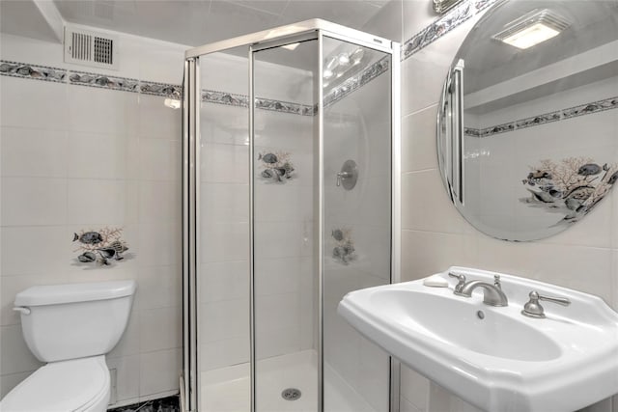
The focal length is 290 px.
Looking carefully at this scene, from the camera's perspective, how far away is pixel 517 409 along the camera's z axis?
45 cm

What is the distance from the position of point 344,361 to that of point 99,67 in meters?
1.97

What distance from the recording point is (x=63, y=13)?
147 cm

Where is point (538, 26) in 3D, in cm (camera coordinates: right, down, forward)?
(64, -50, 82)

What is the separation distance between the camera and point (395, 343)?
637 millimetres

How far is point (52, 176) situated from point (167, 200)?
1.82 feet

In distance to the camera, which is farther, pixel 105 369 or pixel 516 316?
pixel 105 369

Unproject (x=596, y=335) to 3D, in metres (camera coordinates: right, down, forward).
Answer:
(0.64, 0.29, 0.65)

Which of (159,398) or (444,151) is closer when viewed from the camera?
(444,151)

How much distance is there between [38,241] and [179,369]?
1.04m

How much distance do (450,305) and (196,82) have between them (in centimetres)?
151

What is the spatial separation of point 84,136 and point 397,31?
5.57 feet

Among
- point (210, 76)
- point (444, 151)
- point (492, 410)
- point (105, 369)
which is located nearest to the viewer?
point (492, 410)

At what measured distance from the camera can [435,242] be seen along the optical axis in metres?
1.15

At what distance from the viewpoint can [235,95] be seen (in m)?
1.74

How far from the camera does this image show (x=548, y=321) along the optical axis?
729 millimetres

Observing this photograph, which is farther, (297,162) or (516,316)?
(297,162)

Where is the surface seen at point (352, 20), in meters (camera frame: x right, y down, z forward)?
(0.23, -0.97, 1.54)

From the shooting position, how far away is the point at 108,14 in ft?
4.89

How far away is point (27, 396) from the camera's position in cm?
112

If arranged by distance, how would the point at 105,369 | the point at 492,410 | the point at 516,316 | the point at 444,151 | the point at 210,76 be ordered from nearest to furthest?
the point at 492,410, the point at 516,316, the point at 444,151, the point at 105,369, the point at 210,76

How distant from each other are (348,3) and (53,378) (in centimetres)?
213

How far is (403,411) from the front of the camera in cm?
125
